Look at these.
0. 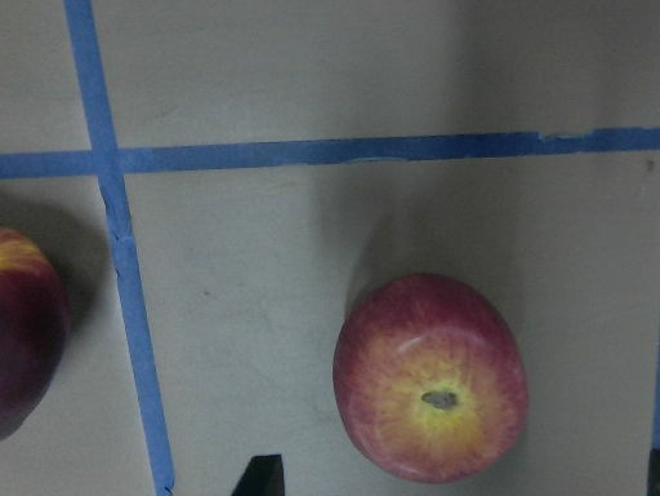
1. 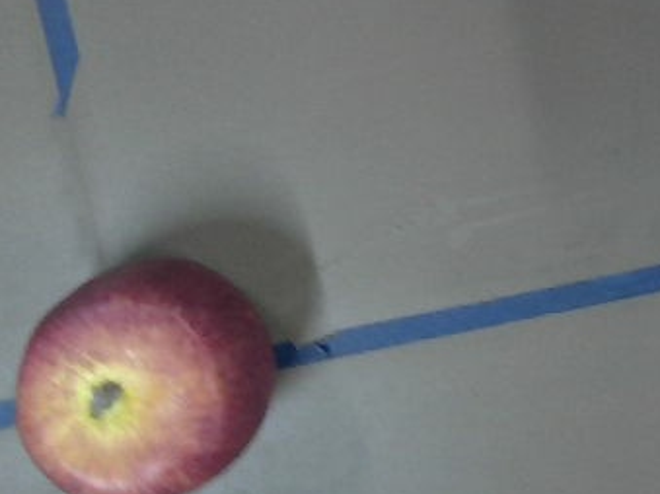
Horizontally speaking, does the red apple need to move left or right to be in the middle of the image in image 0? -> left
